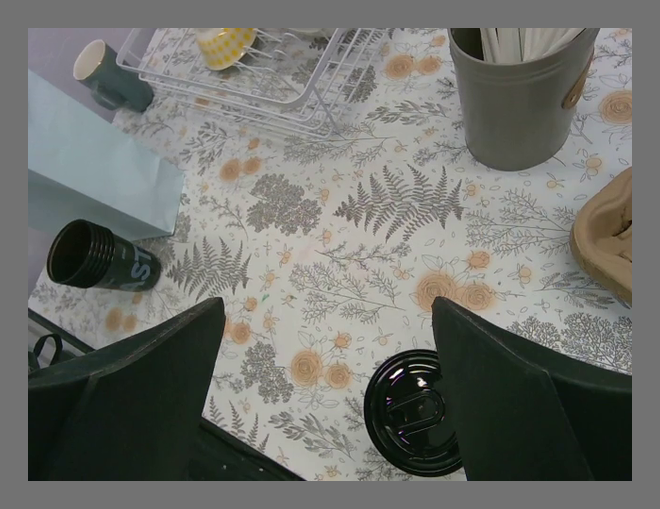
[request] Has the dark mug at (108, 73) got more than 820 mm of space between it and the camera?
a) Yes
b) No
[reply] b
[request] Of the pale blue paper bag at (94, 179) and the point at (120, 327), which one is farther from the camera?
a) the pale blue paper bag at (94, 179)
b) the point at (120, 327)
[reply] b
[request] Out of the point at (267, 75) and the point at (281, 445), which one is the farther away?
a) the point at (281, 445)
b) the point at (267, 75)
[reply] b
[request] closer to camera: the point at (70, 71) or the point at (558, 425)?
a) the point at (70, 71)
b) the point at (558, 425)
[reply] b
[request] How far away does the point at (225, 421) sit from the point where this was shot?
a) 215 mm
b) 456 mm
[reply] b
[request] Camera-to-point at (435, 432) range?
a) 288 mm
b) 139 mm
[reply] a
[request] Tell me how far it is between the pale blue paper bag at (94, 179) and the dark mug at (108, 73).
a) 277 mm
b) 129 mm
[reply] a
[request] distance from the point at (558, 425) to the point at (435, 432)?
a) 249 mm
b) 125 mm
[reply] a
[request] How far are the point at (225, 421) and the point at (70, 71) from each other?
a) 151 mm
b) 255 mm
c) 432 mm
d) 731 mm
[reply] d
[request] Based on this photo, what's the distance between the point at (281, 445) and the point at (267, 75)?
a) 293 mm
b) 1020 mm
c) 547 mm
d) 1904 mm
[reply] c
